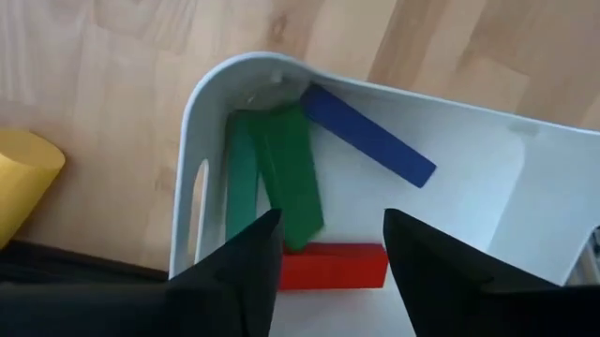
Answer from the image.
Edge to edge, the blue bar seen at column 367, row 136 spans sixteen millimetres.
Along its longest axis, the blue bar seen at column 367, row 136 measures eighty-one millimetres.
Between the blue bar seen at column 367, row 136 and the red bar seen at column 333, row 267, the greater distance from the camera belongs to the red bar.
